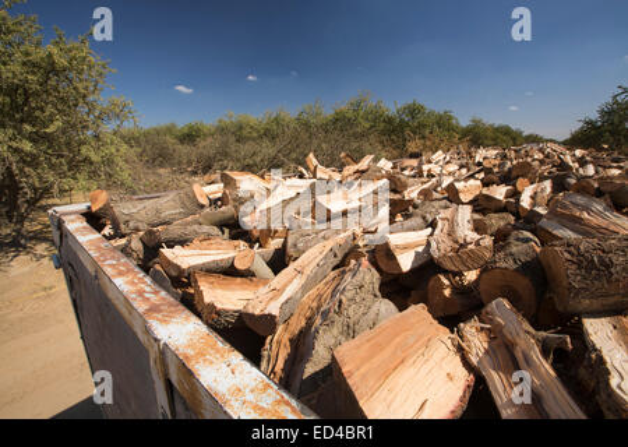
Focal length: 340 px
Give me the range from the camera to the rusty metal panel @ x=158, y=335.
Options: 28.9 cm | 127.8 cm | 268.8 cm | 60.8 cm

127.8 cm

